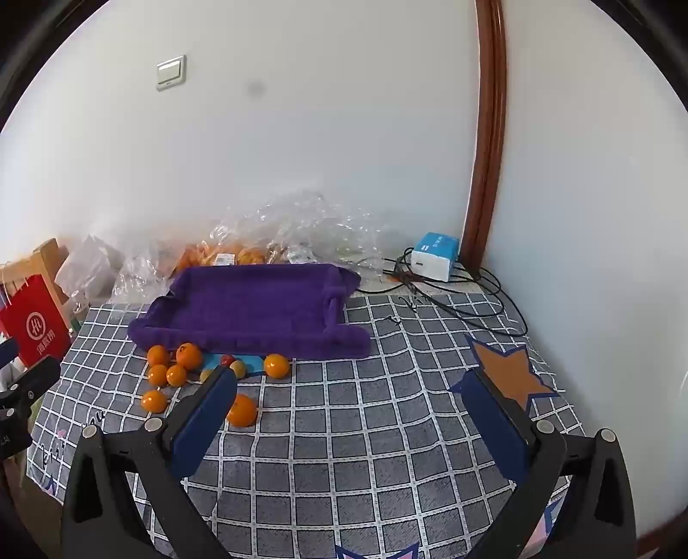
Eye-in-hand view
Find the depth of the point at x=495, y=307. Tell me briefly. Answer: 48.9 centimetres, roughly.
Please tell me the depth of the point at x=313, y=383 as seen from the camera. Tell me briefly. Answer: Roughly 33.9 centimetres.
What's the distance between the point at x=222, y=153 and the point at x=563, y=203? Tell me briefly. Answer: About 74.9 centimetres, straight-line.
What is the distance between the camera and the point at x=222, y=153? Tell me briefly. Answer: Around 52.7 centimetres.
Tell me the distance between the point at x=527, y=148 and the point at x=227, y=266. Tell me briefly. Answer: It comes to 70.8 centimetres.
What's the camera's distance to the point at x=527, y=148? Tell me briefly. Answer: I'd say 42.3 centimetres.
